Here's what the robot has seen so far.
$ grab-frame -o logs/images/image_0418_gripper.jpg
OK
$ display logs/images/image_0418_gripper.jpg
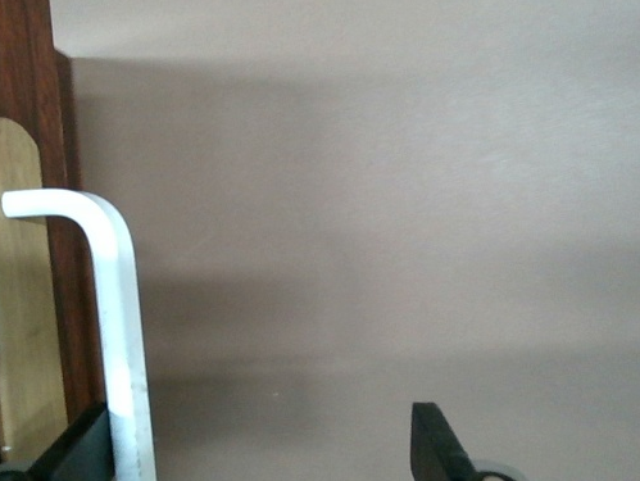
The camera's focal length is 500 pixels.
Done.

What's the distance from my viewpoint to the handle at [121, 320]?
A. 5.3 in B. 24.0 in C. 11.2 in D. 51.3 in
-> A
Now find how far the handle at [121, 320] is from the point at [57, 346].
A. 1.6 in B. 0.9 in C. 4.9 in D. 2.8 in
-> A
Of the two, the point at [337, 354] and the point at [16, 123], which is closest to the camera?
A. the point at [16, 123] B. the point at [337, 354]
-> A
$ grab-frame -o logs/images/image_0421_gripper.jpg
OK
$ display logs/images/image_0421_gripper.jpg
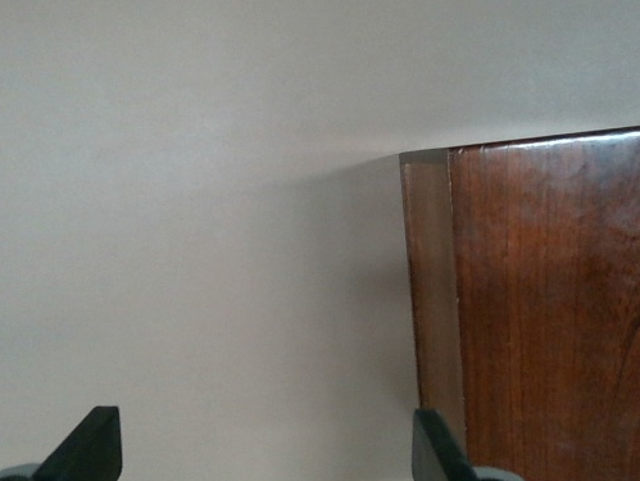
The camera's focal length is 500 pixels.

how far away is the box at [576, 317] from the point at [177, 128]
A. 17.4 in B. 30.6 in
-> A
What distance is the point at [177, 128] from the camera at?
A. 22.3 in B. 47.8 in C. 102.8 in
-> A
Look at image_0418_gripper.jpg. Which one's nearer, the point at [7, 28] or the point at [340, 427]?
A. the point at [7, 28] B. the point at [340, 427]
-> A
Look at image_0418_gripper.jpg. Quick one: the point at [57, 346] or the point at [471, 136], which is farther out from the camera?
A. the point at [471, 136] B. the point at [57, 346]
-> A
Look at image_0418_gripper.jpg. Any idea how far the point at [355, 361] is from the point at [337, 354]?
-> 0.4 in
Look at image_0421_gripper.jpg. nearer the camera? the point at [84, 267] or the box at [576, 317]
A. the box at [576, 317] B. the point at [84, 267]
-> A
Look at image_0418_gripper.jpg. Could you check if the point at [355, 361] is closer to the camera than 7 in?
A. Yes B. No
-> B
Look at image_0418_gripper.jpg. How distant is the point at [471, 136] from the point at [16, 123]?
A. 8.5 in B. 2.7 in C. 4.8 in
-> A
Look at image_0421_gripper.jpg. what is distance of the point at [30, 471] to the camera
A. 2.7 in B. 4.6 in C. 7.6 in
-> B
